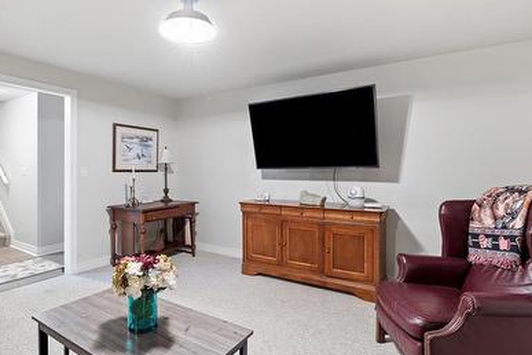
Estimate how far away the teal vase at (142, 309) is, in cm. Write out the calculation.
Opposite edges: (144, 291), (144, 332)
Physical size: about 19.8 cm
Apparent size = 332 - 291 = 41 px
Focal length: about 320 px
Depth = focal length * physical size / apparent size = 320 * 19.8 / 41 = 154.5 cm
